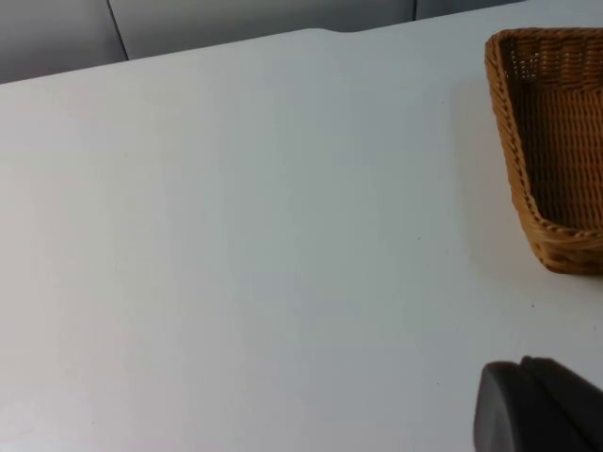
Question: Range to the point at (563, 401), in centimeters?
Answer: About 10.0 cm from the camera.

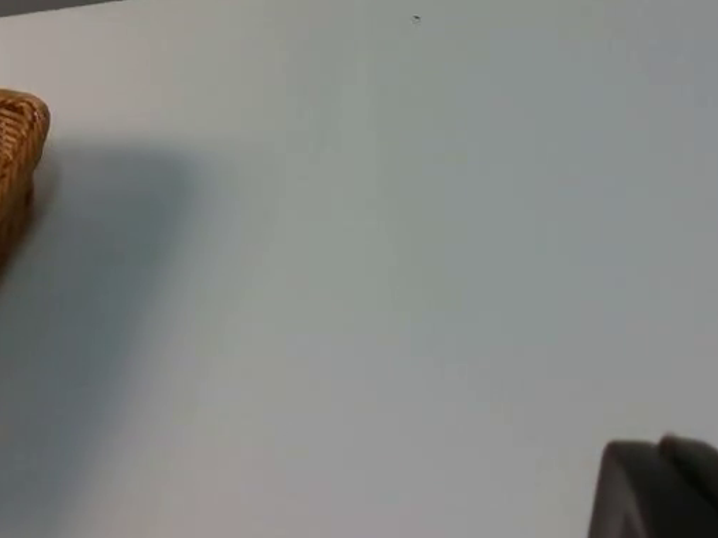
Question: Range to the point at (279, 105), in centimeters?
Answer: About 60.7 cm from the camera.

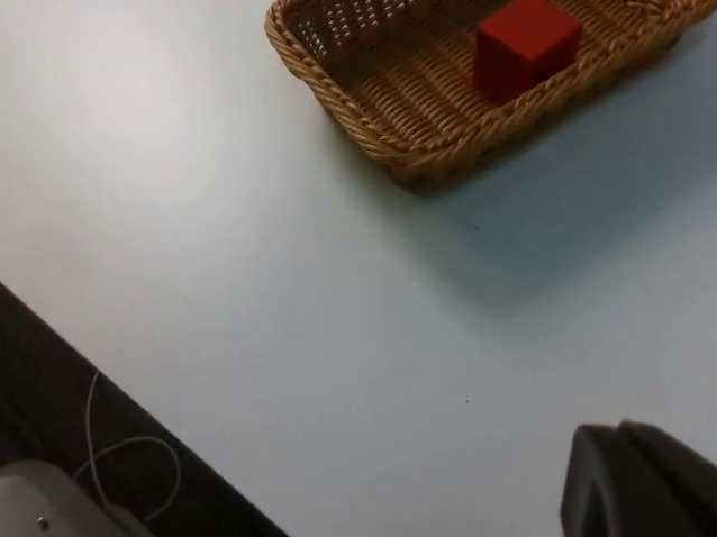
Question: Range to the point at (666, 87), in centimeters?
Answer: About 49.9 cm from the camera.

